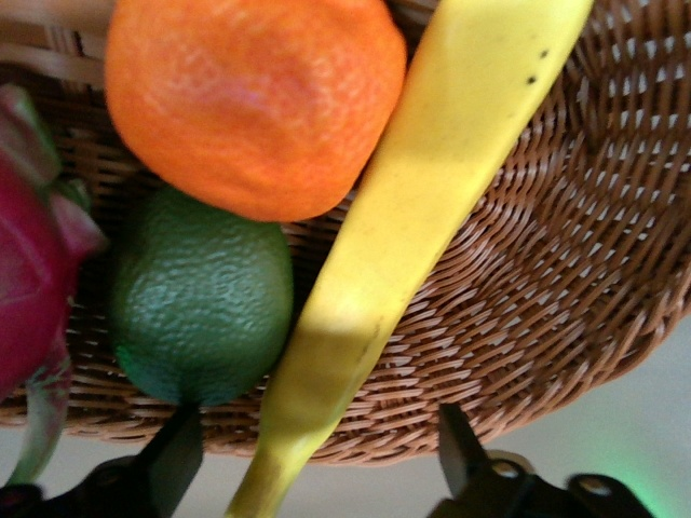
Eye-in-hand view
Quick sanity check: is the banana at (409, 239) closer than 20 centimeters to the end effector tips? yes
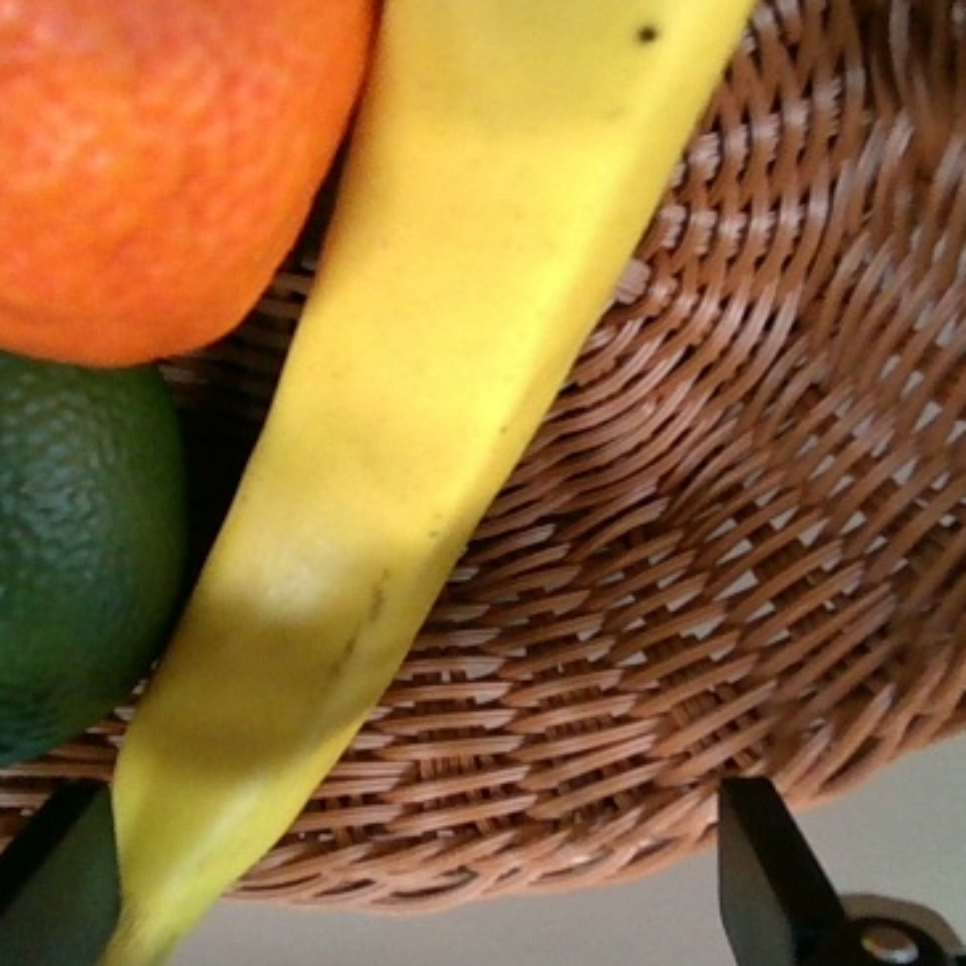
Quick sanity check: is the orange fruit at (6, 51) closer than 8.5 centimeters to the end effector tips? no
